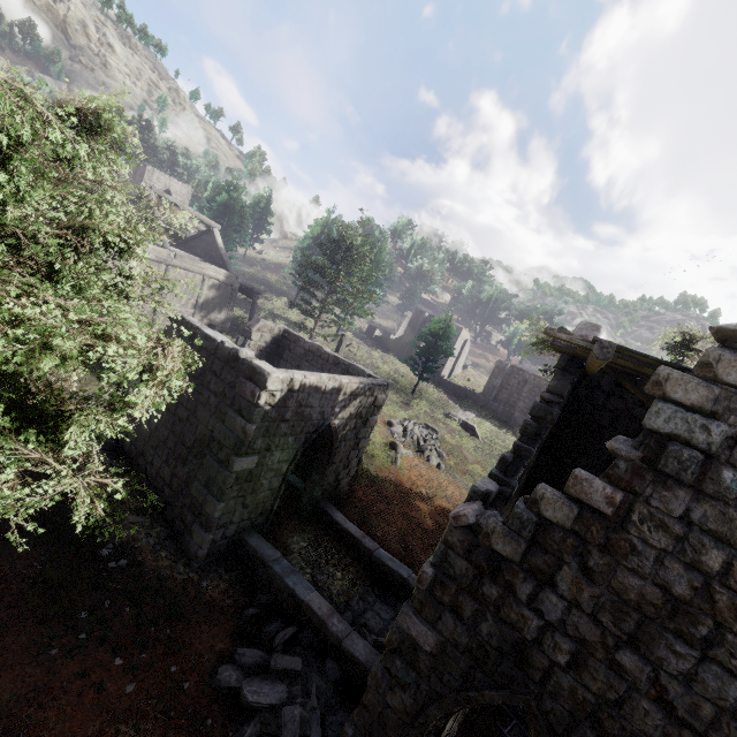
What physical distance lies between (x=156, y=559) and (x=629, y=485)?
31.6 ft

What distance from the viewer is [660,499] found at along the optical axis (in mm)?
4504

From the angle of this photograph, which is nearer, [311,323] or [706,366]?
[706,366]

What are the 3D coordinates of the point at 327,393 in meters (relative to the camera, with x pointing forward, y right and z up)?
(10.22, -1.13, -0.69)

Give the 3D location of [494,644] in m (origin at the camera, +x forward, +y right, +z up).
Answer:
(5.34, 1.83, -3.99)

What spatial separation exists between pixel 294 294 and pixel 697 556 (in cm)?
5156

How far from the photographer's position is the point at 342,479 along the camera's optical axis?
13164 millimetres

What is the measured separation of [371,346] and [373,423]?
95.2 feet

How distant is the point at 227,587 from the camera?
9.02 metres

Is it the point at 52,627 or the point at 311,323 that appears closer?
the point at 52,627

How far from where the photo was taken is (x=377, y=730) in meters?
6.16

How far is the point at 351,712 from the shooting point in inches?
291

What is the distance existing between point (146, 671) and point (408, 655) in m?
4.73

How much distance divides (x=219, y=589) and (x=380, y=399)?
703cm

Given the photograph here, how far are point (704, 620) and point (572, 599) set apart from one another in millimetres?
1327

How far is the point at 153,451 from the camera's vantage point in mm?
10164

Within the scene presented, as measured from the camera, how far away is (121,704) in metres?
6.04

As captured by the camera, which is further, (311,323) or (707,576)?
(311,323)

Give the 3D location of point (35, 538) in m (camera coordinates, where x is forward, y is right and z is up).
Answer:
(7.54, -6.82, -3.48)

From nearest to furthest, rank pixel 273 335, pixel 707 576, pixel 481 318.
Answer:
pixel 707 576 → pixel 273 335 → pixel 481 318

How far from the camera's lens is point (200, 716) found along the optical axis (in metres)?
6.54

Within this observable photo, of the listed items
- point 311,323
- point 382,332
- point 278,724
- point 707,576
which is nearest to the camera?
point 707,576

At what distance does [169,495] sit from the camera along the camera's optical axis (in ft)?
31.6
